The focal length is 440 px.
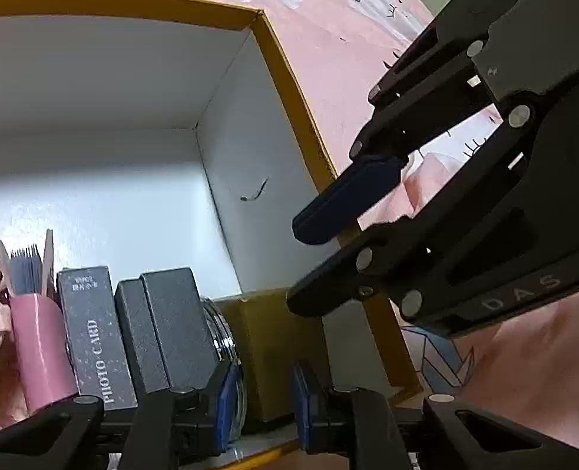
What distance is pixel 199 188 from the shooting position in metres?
0.27

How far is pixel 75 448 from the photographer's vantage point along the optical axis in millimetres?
66

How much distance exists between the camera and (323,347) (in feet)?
0.64

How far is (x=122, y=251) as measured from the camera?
0.22 meters

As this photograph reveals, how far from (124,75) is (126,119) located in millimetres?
37

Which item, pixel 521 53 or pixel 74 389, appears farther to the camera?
pixel 74 389

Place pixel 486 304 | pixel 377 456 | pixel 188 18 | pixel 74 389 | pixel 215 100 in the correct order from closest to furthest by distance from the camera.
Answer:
pixel 377 456 → pixel 486 304 → pixel 74 389 → pixel 188 18 → pixel 215 100

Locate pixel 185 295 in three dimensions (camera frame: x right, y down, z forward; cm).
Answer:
(-4.4, 2.6, 18.3)

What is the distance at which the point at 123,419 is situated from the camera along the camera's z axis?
0.09 meters

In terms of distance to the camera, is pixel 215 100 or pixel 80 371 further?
pixel 215 100

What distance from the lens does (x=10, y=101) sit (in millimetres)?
197

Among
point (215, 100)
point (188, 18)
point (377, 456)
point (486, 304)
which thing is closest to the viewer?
point (377, 456)

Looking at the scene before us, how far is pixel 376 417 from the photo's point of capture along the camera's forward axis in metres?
0.09

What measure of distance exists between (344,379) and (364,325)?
1.10 inches

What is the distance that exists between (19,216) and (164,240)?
8.4cm

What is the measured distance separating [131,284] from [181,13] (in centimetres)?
13.7

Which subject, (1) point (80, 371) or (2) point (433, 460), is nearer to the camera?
(2) point (433, 460)

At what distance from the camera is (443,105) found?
0.13m

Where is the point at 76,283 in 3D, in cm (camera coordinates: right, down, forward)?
(-8.8, 1.9, 16.5)

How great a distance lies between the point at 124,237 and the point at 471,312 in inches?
7.34

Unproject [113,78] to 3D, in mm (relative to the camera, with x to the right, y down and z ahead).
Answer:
(-97, -90, 220)

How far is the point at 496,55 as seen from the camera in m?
0.10

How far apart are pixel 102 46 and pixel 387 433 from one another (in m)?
0.22
